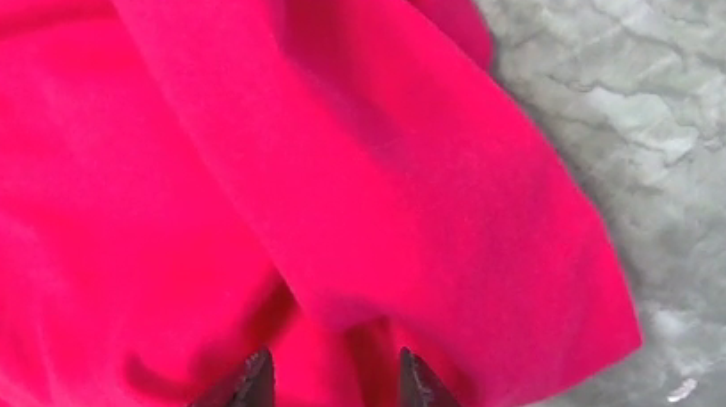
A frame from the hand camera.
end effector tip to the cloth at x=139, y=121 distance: 10.2 centimeters.
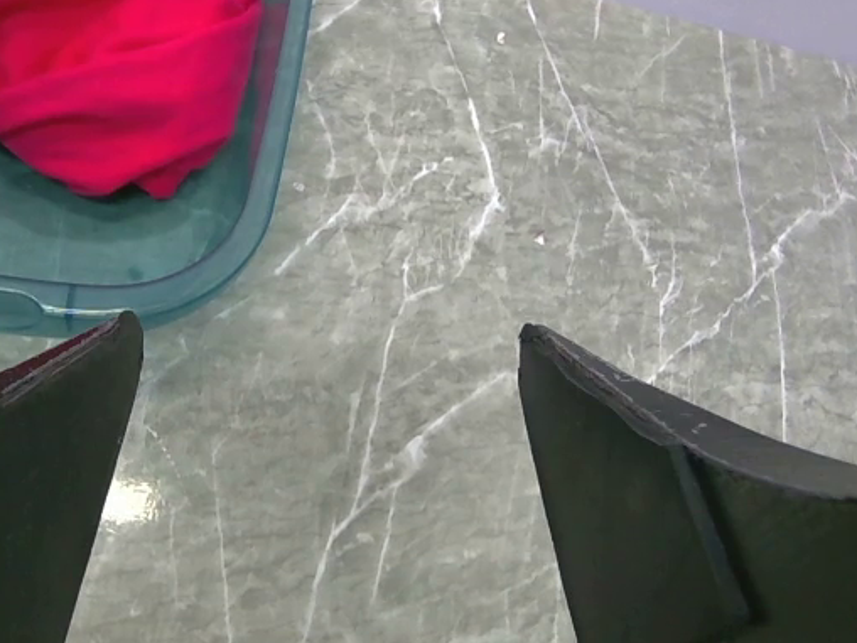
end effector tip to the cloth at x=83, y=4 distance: 26.4 centimeters.
